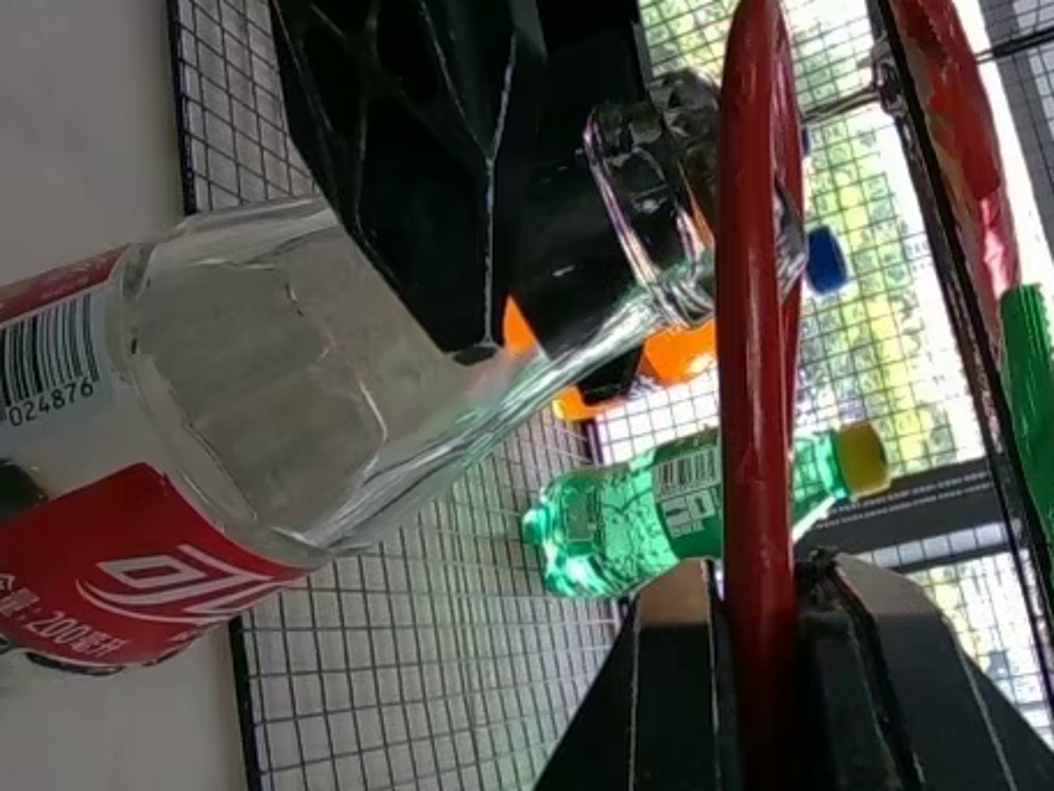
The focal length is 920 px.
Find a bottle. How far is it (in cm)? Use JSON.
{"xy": [193, 415], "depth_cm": 11.4}
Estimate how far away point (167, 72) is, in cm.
26.4
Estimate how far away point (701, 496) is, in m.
0.373
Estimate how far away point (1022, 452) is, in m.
0.239
